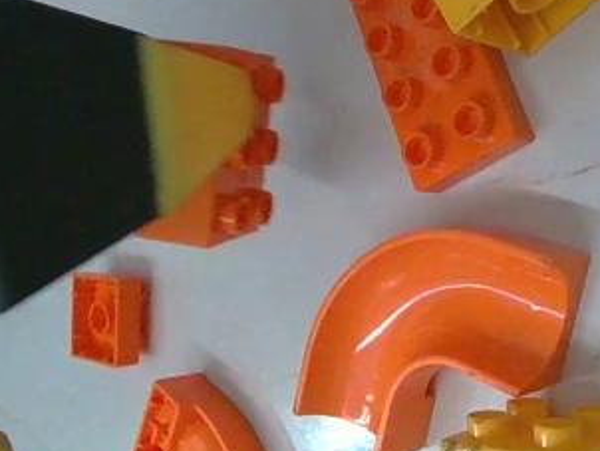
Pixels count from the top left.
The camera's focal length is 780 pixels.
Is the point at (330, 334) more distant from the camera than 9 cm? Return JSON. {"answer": true}
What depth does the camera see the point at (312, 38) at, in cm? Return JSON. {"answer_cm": 23.3}
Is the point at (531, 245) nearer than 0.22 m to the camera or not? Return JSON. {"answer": true}
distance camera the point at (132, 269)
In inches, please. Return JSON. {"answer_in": 11.9}
